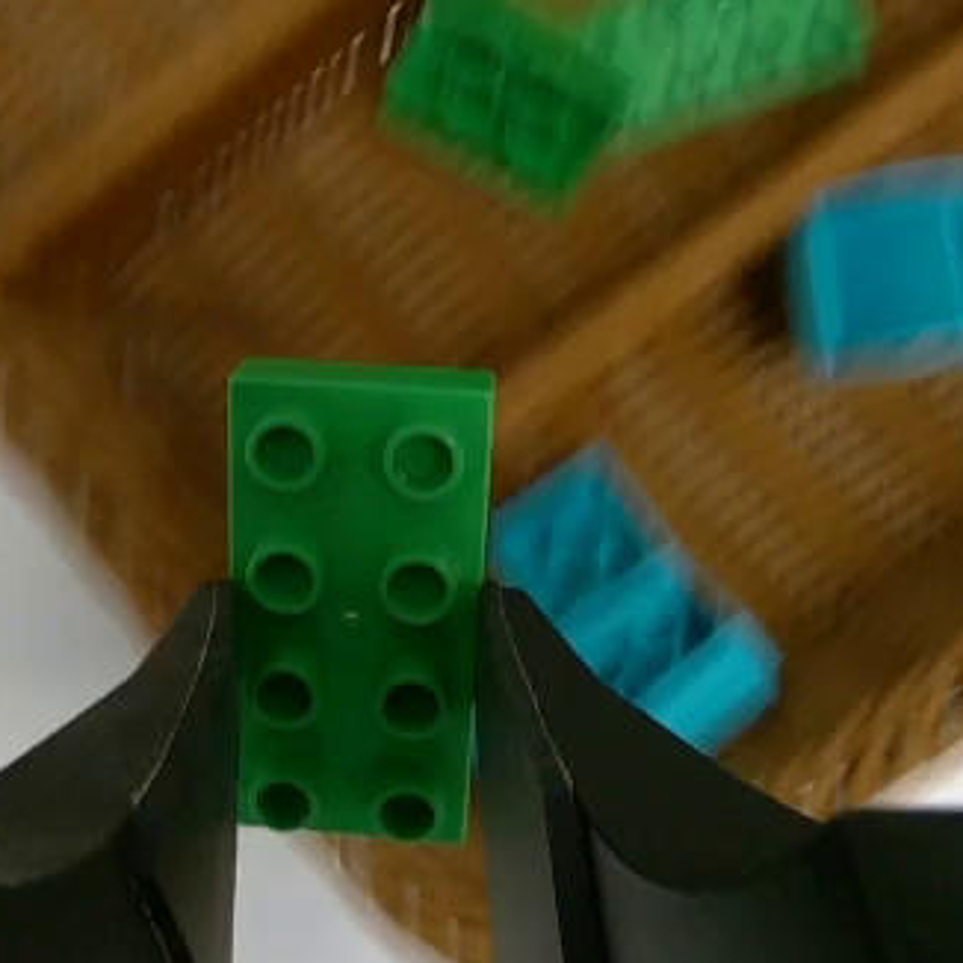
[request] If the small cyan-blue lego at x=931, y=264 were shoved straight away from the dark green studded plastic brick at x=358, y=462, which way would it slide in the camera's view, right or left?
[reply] right
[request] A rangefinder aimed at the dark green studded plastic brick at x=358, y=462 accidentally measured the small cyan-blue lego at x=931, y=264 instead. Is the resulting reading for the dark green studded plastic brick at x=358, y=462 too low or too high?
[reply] too high
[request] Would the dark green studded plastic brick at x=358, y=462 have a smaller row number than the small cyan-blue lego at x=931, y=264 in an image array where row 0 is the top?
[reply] no
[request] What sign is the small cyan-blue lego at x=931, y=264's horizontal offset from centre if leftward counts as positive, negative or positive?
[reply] negative
